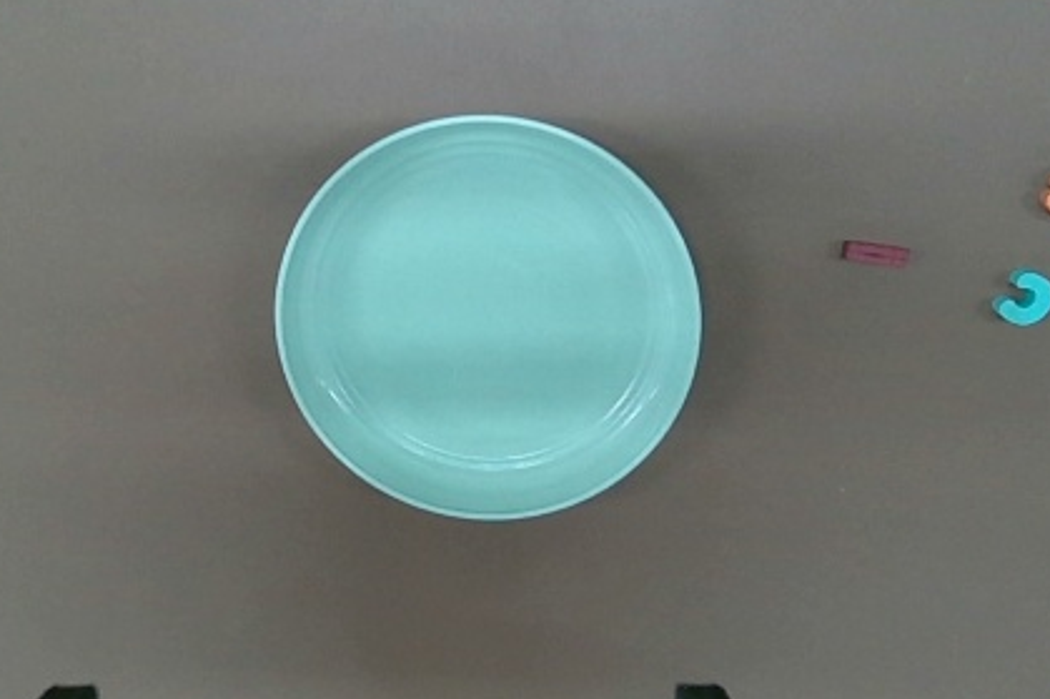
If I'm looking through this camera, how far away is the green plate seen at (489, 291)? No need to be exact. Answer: 18 in.
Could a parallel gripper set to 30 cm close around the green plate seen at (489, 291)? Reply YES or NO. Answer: YES.
